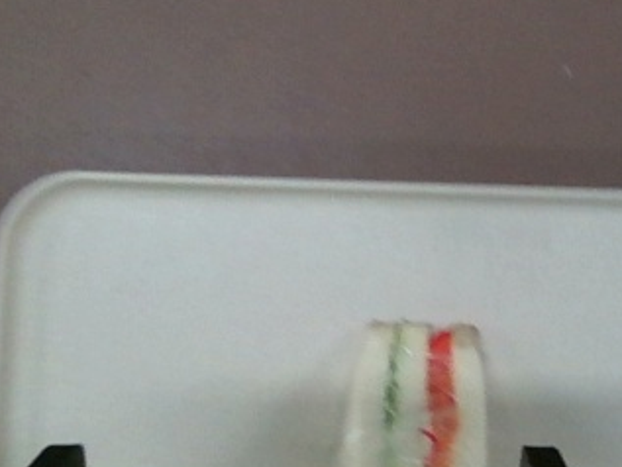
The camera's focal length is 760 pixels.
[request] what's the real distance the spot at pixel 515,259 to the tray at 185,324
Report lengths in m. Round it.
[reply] 0.14
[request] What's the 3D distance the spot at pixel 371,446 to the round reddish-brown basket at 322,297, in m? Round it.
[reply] no round reddish-brown basket visible
